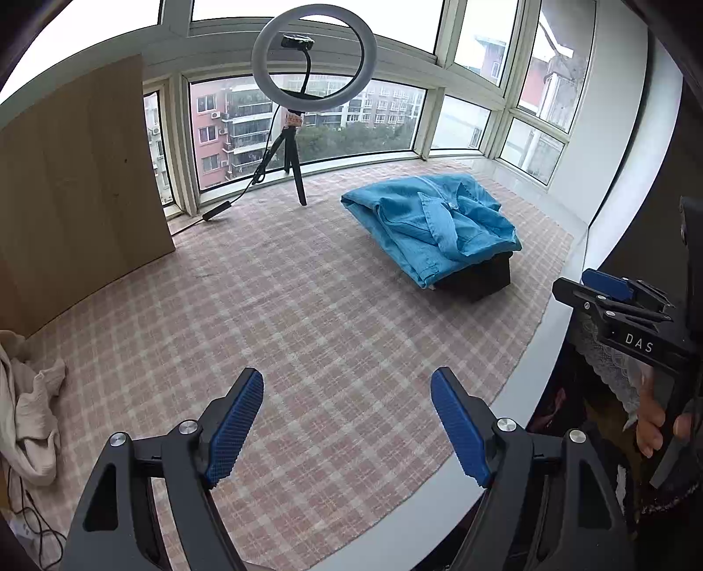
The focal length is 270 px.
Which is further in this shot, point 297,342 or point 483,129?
point 483,129

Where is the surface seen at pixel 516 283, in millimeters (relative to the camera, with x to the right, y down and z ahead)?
(371, -34, 516)

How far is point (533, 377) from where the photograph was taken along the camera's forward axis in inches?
14.27

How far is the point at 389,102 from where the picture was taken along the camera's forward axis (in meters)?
0.741

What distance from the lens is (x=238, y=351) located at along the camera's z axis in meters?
0.336

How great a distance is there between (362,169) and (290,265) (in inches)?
20.41

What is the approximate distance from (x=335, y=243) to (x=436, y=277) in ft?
0.705

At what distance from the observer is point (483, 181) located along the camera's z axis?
0.959 meters

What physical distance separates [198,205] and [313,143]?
14.79 inches

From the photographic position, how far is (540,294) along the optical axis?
0.506 m

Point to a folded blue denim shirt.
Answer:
[433,229]

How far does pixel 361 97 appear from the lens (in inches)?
26.37

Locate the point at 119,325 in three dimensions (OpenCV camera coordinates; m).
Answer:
(-0.367, 0.043, 0.321)

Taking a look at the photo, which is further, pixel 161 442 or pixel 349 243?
pixel 349 243

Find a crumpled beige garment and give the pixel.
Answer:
(27, 409)

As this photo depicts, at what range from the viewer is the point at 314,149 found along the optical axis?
2.358ft

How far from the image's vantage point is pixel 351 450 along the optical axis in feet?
0.888

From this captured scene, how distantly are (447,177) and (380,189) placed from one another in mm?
206

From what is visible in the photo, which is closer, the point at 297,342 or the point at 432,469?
the point at 432,469

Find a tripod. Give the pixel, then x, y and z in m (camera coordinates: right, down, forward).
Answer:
(292,145), at (-0.123, -0.340, 0.527)

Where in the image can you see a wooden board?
(79,185)

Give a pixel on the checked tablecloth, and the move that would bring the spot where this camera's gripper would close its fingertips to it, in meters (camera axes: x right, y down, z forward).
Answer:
(286, 316), offset (-0.089, -0.008, 0.253)
